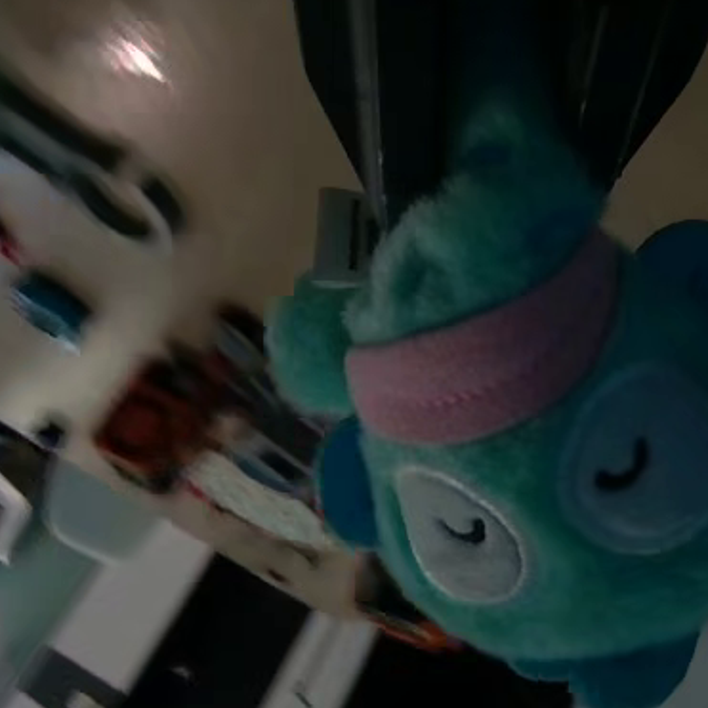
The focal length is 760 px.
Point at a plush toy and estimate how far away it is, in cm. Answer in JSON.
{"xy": [571, 458], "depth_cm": 7.3}
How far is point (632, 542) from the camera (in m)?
0.079
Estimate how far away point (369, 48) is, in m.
0.068
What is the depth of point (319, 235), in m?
0.104
